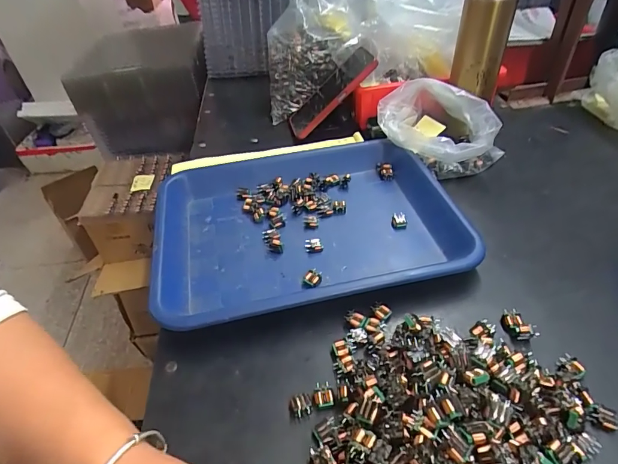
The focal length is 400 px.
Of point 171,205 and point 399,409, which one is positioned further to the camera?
point 171,205

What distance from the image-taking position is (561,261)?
422mm

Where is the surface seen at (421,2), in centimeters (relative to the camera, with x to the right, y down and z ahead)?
(17.0, -34.5, 60.6)

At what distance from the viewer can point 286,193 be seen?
1.720ft

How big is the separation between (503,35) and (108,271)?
0.880 meters

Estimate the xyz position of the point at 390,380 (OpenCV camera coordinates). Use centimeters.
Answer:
(6.3, 11.4, 30.8)

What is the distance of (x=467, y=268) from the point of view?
39.1 centimetres

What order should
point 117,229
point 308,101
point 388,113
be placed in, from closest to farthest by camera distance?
1. point 388,113
2. point 308,101
3. point 117,229

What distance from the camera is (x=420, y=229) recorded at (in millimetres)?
472

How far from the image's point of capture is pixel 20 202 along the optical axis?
1762 millimetres

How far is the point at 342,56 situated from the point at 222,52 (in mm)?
321

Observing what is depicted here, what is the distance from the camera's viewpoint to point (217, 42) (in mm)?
837

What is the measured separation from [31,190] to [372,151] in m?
1.821

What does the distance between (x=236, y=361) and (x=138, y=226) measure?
2.005ft

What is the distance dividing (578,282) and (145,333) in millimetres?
943

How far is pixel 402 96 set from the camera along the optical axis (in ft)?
1.797

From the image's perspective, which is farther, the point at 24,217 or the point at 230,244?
the point at 24,217

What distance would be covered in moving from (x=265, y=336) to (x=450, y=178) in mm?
335

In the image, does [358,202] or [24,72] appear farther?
[24,72]

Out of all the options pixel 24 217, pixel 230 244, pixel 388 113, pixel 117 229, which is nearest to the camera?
pixel 230 244

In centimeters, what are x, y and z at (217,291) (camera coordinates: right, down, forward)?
(-9.5, 6.2, 41.6)

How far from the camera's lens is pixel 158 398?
0.341 m

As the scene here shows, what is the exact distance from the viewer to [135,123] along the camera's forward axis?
2.974ft
